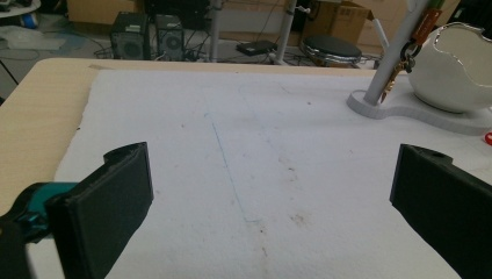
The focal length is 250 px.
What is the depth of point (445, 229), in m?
0.072
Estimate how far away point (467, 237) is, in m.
0.066
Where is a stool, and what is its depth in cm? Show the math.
Location: (326, 49)
Endpoints: (302, 42), (358, 61)
Size in pixels = √((358 − 302)² + (61 − 42)²) = 59 px
Actual size ≈ 29.8 cm
Distance = focal length × actual size / size in pixels = 250 × 29.8 / 59 = 126.3 cm
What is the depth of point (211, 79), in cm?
36.8
